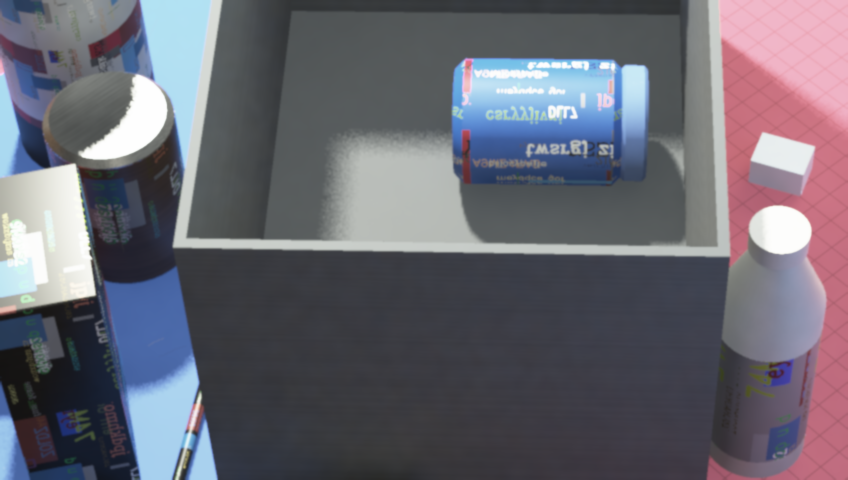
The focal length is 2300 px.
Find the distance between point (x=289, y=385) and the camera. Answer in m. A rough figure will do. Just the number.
1.16
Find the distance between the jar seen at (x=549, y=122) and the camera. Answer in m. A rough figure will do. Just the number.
1.33
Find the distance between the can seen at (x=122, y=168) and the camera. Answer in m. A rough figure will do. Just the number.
1.27
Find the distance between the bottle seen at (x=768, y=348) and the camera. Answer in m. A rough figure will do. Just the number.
1.16
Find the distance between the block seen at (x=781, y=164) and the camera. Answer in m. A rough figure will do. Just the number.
1.37
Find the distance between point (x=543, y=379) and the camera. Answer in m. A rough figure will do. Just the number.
1.15
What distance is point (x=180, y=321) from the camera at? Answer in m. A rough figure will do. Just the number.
1.33
